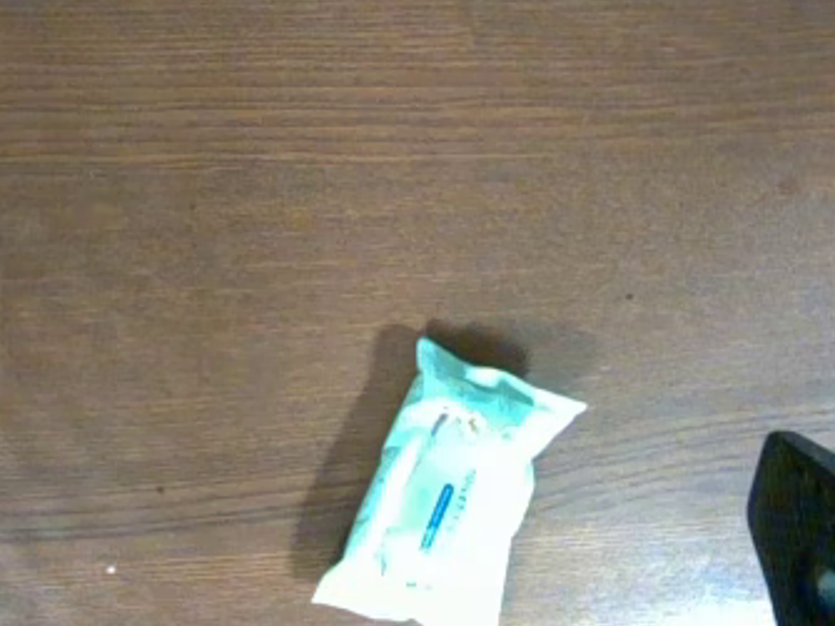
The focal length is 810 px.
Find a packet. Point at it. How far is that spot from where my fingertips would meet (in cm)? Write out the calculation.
Where the fingertips would meet: pixel (350, 484), depth ≈ 9.5 cm
Packet: pixel (419, 572), depth ≈ 34.7 cm
Ahead = object depth - fingertip depth = 34.7 - 9.5 = 25.2 cm
Right of the fingertips ≈ 2.7 cm
Down from the fingertips ≈ 12.7 cm
Distance = √(ahead² + right² + down²) = √(25.2² + 2.7² + 12.7²) = 28.3 cm
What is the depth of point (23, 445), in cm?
36.2
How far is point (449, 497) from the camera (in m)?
0.35
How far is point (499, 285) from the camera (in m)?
0.38
